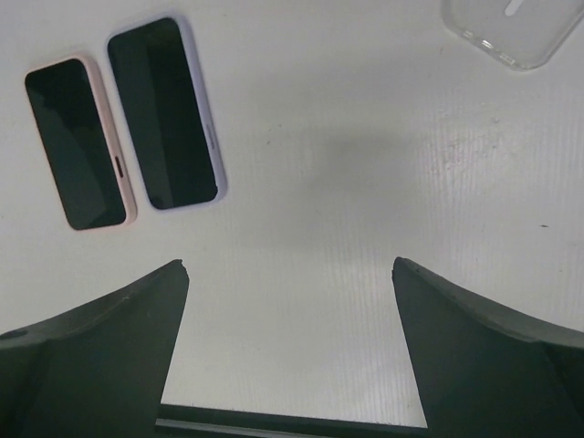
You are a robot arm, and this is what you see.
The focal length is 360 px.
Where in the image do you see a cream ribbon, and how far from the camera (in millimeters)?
cream ribbon not found
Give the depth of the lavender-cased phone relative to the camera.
approximately 289 millimeters
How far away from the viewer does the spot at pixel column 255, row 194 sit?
approximately 299 millimeters
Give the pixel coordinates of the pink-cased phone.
column 78, row 147
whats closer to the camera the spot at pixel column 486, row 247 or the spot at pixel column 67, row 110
the spot at pixel column 486, row 247
